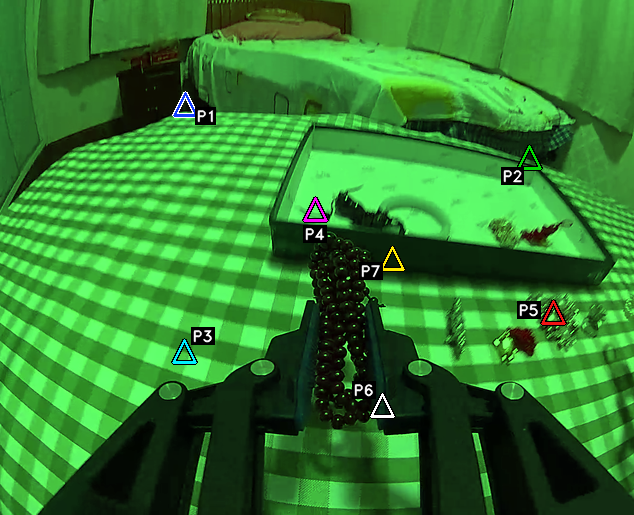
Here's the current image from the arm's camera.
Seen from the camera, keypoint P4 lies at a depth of 27.6 centimetres.
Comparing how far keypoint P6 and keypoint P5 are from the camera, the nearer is keypoint P6.
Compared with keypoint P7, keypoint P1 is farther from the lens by 175.2 centimetres.
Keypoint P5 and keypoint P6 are 20.5 centimetres apart.
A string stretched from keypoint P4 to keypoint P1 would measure 227.7 centimetres.
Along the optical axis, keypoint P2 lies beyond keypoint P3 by 88.8 centimetres.
